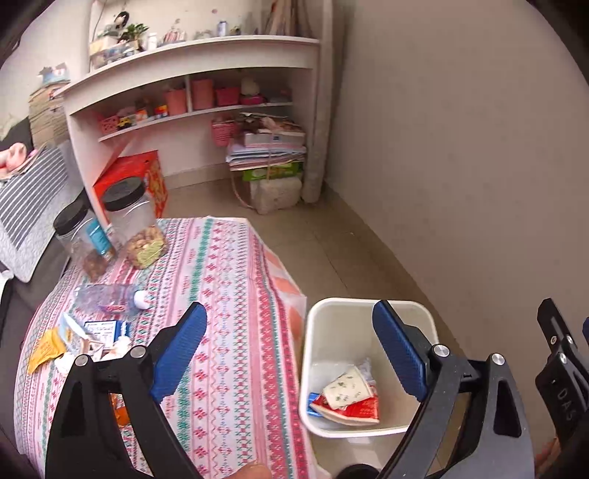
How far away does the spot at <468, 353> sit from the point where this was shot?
Roughly 40.3 centimeters.
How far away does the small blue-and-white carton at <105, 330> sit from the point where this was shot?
Roughly 26.7 centimeters.
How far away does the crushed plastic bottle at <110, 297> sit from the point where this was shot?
Roughly 29.1 centimeters.
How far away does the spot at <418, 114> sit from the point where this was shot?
Roughly 46.3 centimeters.
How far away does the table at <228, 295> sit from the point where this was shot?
Roughly 35.9 centimeters.
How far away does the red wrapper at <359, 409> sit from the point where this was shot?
Roughly 35.3 centimeters.
